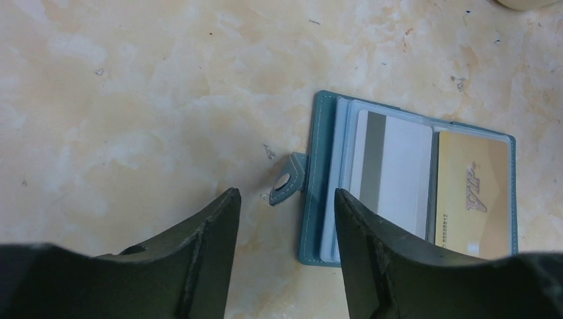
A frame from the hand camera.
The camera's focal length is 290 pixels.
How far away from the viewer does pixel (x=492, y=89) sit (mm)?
roughly 219 mm

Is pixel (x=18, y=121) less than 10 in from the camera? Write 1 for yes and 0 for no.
1

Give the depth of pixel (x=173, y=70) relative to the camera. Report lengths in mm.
roughly 158 mm

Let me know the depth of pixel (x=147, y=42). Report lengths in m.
roughly 0.156 m

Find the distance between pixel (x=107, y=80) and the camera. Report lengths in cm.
roughly 14.9 cm

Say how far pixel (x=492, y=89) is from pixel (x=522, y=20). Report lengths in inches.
roughly 3.0 in

